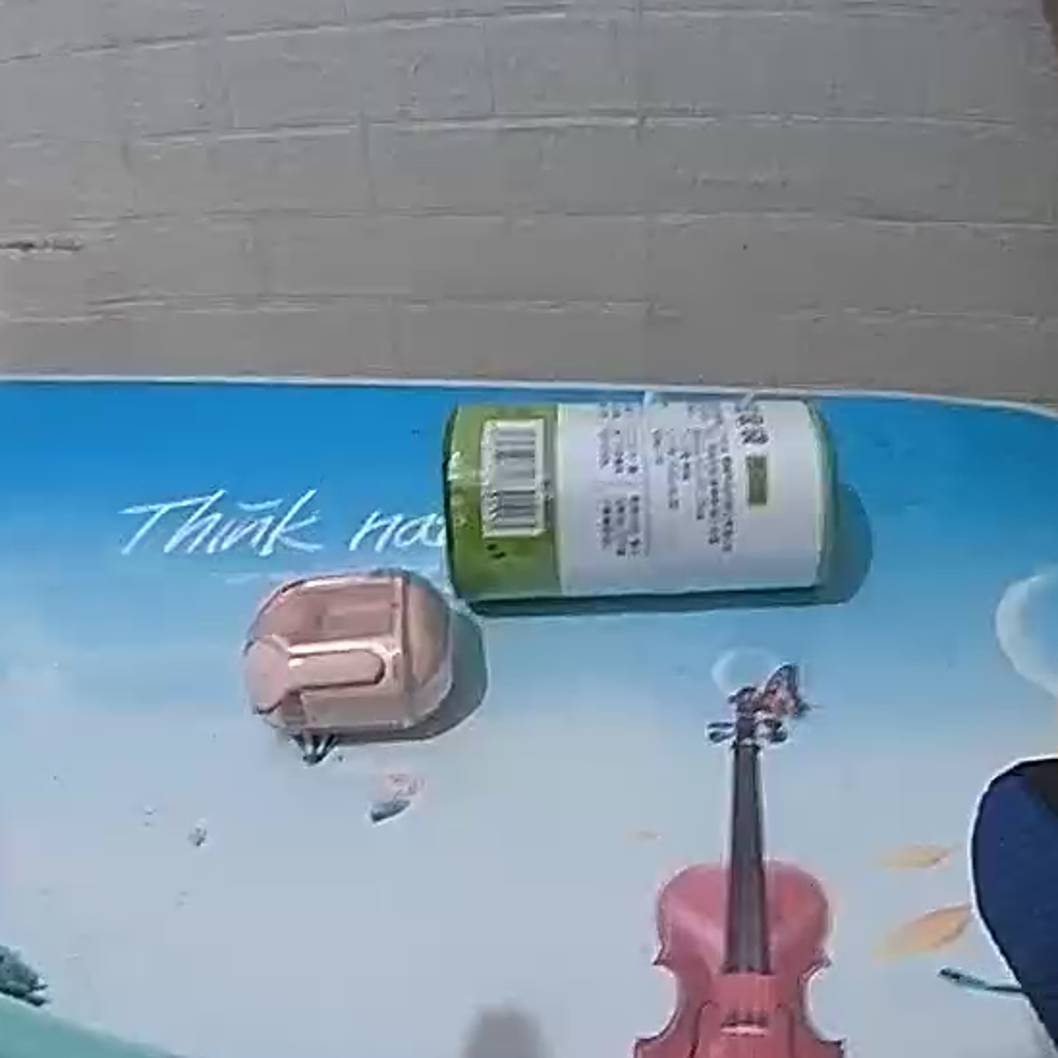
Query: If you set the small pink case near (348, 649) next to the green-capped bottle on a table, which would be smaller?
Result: small pink case
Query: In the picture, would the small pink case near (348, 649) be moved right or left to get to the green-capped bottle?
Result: right
